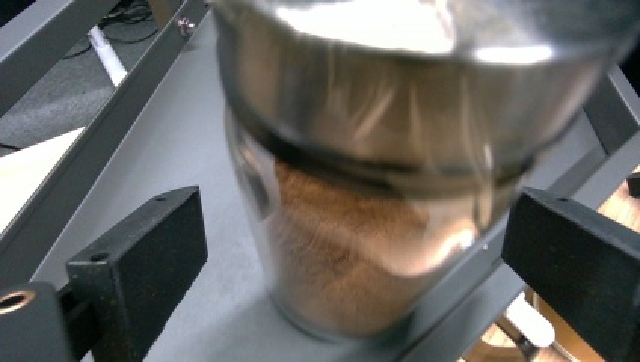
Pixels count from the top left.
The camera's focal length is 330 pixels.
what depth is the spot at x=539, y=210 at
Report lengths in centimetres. 8.4 centimetres
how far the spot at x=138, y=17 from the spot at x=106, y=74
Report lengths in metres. 0.627 metres
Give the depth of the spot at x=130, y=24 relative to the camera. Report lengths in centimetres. 198.2 centimetres
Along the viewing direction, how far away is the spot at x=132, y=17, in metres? 2.021 metres
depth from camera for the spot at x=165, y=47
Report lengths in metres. 0.238 metres
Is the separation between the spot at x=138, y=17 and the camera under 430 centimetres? yes
